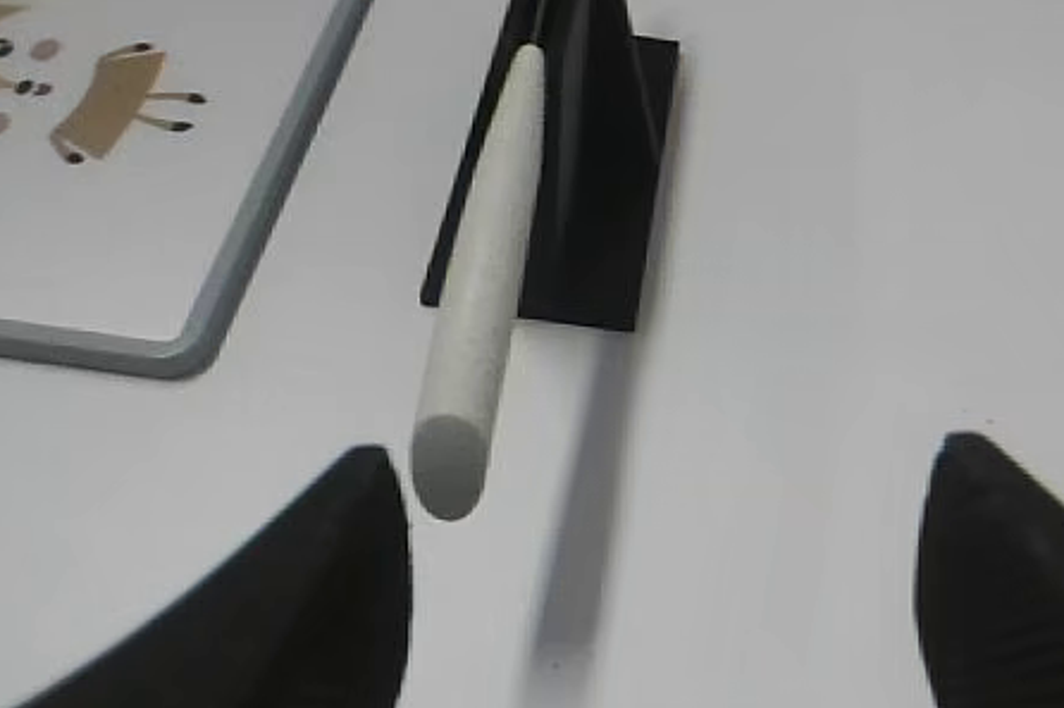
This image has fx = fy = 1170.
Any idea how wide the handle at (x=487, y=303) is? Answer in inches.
0.8
